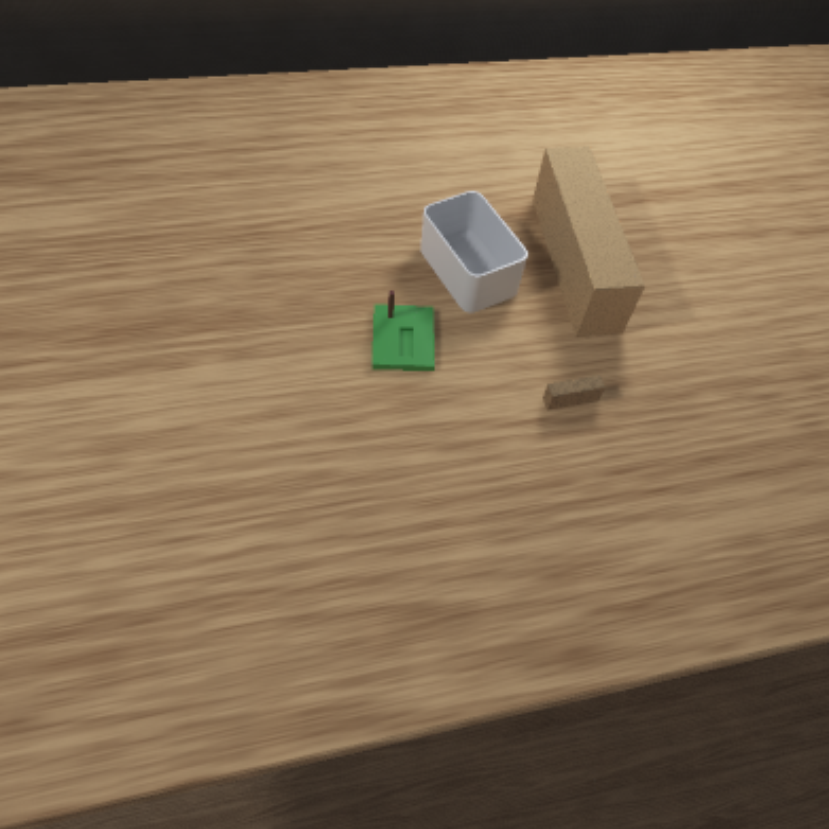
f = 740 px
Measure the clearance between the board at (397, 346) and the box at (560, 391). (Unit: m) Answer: 0.107 metres.
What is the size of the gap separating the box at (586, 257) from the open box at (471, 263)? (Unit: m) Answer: 0.045 metres.
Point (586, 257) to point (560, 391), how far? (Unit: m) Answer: 0.134 metres.
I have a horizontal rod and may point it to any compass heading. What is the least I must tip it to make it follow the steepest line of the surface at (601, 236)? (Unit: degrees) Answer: 0 degrees.
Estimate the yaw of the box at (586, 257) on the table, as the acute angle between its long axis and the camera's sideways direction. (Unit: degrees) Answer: 82 degrees.
